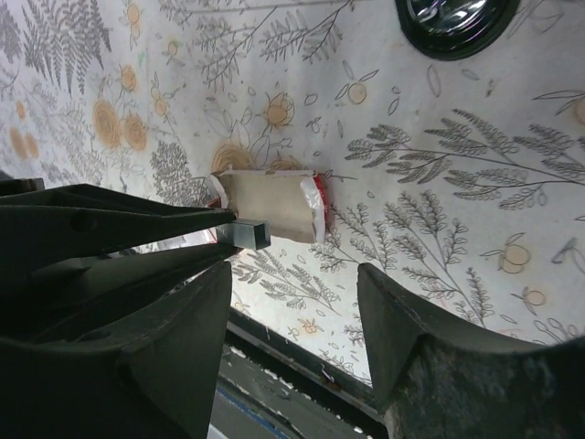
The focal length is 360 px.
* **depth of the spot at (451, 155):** 0.152 metres.
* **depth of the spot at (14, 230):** 0.101 metres.
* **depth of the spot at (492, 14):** 0.122 metres.
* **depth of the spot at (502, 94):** 0.134 metres.
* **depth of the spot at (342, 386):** 0.262 metres.
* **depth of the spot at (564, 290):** 0.143 metres.
